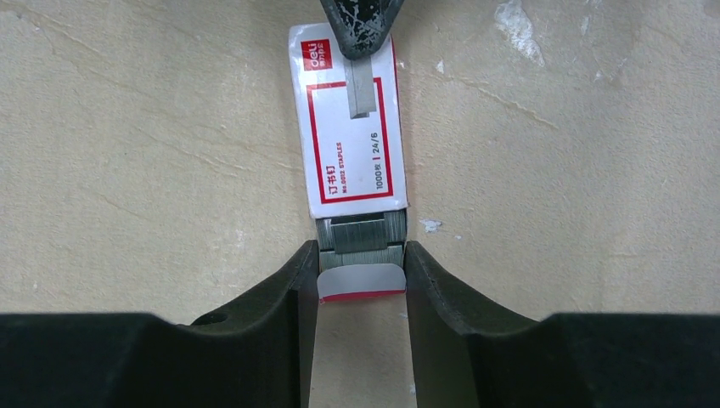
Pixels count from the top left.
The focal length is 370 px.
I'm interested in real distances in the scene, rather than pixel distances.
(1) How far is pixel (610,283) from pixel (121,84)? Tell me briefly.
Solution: Approximately 21.9 centimeters.
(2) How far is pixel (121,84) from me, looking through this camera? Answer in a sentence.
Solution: I'd estimate 14.9 centimeters.
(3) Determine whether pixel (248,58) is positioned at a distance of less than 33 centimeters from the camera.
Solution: yes
